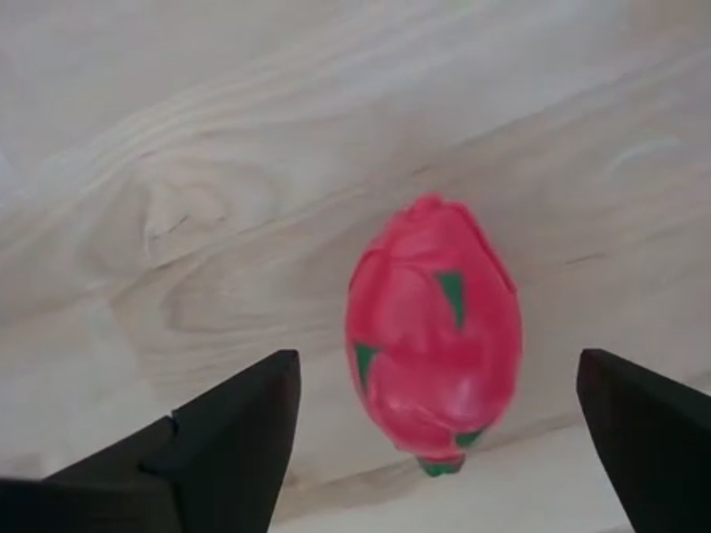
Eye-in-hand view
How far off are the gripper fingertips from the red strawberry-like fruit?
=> 0.4 inches.
